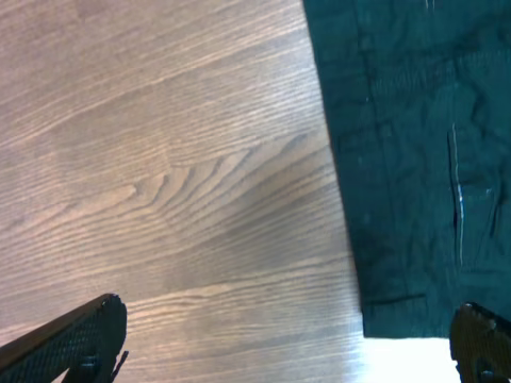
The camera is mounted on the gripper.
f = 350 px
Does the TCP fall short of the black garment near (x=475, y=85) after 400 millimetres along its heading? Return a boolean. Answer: False
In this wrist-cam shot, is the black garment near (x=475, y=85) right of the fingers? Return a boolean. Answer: True
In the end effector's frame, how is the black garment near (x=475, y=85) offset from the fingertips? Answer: Right 157 millimetres; up 25 millimetres; forward 232 millimetres
